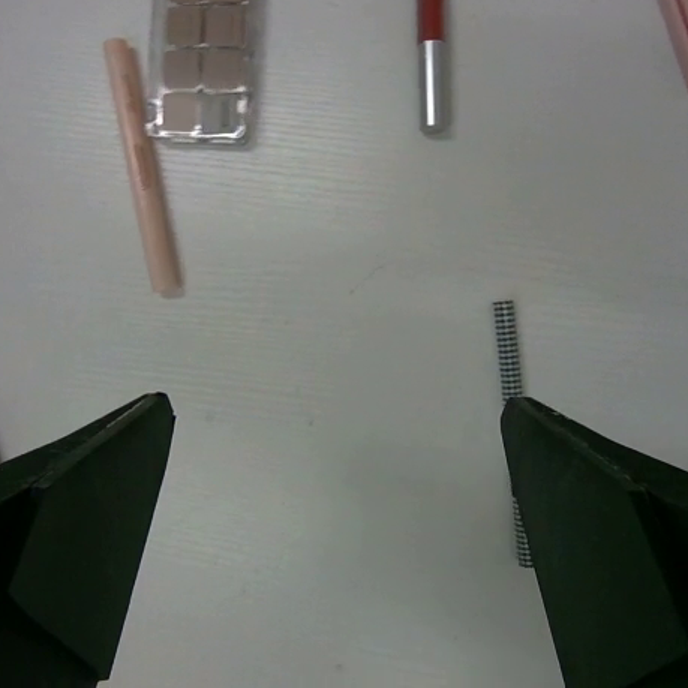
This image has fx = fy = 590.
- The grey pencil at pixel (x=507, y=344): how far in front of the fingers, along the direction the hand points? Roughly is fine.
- 0.09 m
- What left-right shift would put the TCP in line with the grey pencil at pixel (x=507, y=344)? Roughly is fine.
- Right: 0.08 m
